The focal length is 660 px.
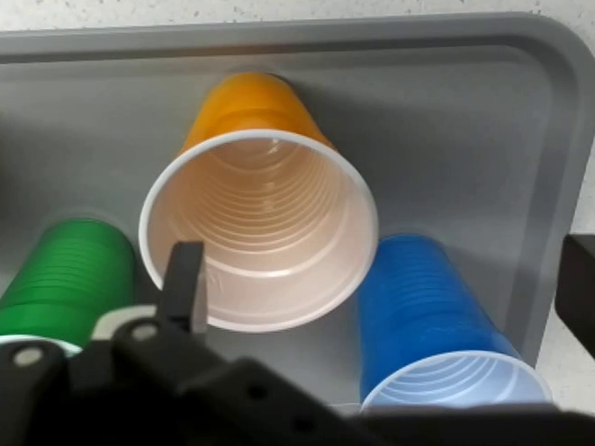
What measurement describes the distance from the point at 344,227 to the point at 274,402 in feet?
0.66

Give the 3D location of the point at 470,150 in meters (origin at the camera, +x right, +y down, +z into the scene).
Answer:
(0.098, -0.042, 0.378)

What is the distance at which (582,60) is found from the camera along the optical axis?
341 mm

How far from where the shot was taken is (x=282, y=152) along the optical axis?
0.36 meters

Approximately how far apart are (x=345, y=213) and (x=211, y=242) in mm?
66

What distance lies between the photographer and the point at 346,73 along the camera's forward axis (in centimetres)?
34.7

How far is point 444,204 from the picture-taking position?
1.302 feet

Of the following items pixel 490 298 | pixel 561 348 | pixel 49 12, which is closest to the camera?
pixel 49 12

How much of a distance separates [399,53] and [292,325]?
158 millimetres

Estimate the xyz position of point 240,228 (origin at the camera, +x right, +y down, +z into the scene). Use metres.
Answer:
(-0.028, 0.003, 0.323)

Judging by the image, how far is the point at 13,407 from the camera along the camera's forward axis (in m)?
0.09

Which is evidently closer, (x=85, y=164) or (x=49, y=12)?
(x=49, y=12)

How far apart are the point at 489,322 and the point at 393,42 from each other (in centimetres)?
15.0

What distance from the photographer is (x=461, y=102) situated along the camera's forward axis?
1.187 ft

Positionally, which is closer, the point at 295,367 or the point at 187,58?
the point at 187,58

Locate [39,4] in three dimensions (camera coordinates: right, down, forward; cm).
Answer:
(-12.8, -10.9, 31.5)

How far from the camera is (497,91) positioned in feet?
1.18

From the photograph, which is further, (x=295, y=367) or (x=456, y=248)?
(x=295, y=367)

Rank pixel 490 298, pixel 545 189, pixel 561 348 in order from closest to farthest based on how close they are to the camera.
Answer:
pixel 545 189
pixel 490 298
pixel 561 348

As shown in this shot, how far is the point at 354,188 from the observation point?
0.828ft

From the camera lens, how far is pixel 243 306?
28.5 centimetres

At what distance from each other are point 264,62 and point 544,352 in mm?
286
